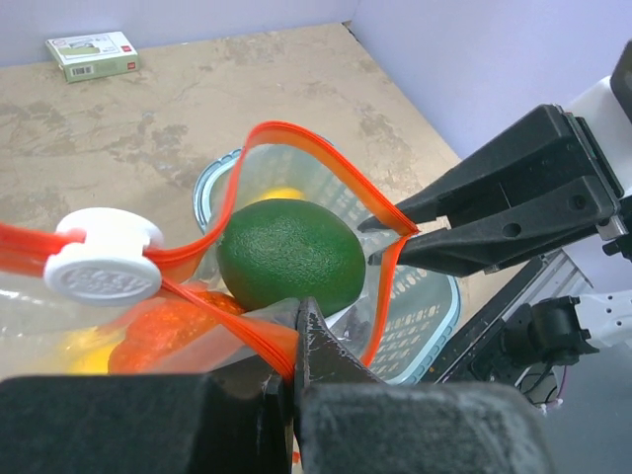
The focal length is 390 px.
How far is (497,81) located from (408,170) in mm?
250

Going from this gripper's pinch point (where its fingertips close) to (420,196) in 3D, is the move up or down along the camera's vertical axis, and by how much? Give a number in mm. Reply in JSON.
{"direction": "up", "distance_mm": 51}

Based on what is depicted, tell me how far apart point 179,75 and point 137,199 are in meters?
0.27

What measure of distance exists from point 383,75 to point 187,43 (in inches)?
17.01

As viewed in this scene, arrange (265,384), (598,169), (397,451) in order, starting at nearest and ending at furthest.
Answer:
(397,451)
(265,384)
(598,169)

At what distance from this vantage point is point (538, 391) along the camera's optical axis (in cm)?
60.9

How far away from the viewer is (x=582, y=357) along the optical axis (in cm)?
69.0

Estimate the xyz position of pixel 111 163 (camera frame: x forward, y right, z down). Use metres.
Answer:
(0.544, -0.300, -0.110)

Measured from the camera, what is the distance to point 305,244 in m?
0.18

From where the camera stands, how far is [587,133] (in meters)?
0.20

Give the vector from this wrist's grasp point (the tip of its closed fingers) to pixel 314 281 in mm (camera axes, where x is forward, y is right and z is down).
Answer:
(34, 5, -5)

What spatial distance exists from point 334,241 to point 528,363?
559 mm

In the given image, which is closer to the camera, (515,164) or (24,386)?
(24,386)

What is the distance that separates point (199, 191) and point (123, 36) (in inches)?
16.70

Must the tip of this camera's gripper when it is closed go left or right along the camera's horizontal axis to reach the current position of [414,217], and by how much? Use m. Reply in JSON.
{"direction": "right", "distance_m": 0.065}

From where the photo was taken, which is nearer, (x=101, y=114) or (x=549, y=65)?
(x=101, y=114)

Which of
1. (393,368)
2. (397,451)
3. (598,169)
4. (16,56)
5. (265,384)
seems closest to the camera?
(397,451)

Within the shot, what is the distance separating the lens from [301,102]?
0.74 m

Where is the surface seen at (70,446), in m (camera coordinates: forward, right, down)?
(0.029, -0.019, 0.016)

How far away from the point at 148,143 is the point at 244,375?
1.935 ft

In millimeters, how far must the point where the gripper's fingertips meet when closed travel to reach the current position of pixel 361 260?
64

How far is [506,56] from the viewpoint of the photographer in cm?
72.6

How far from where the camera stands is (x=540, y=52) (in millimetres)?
683

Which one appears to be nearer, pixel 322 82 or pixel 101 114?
pixel 101 114

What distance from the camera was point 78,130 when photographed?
549mm

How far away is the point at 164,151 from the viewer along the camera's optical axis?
585 mm

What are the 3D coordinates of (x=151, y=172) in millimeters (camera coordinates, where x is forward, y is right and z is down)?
(561, -249, -100)
